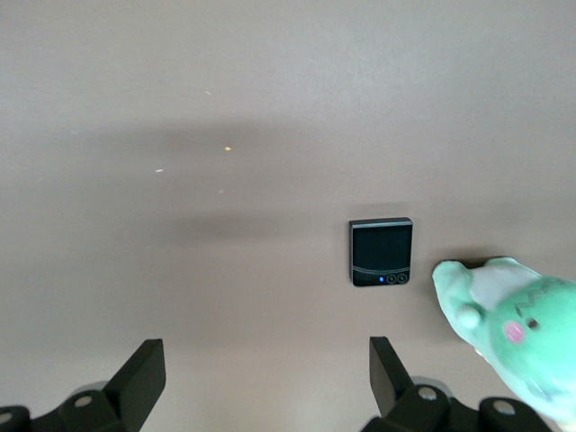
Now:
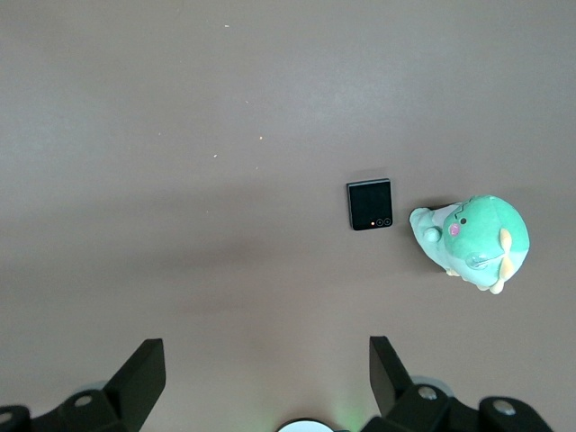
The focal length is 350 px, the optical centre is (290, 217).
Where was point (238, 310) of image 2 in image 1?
[192, 373]
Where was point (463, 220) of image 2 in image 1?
[532, 323]
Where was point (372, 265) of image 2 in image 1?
[374, 328]
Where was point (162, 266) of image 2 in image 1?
[87, 314]
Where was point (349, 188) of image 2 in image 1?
[353, 230]
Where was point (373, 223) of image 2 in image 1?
[381, 279]
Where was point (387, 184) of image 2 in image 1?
[408, 227]
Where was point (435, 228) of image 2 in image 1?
[475, 308]
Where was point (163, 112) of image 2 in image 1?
[79, 100]
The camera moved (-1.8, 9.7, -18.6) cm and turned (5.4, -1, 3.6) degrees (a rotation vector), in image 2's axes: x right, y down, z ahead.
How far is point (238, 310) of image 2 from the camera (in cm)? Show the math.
In image 1: (192, 373)
Lens distortion: small
Corrected for the turn = (192, 373) rotated by (-5.4, 1, -3.6) degrees = (205, 420)
Shift in y = 420 - 310 = 110 px
Pixels from centre = 420 - 217 = 203 px
Depth = (focal length × move down - pixels from centre × move ahead) / shift = (350 × 9.7 - 203 × (-18.6)) / 110 = (3395 - (-3775.8)) / 110 = 7170.8 / 110 = 65.2 cm
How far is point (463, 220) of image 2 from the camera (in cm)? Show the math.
In image 1: (532, 323)
Lens distortion: small
Corrected for the turn = (532, 323) rotated by (-5.4, 1, -3.6) degrees = (557, 345)
Shift in y = 345 - 220 = 125 px
Pixels from centre = 345 - 217 = 128 px
Depth = (focal length × move down - pixels from centre × move ahead) / shift = (350 × 9.7 - 128 × (-18.6)) / 125 = (3395 - (-2380.8)) / 125 = 5775.8 / 125 = 46.2 cm
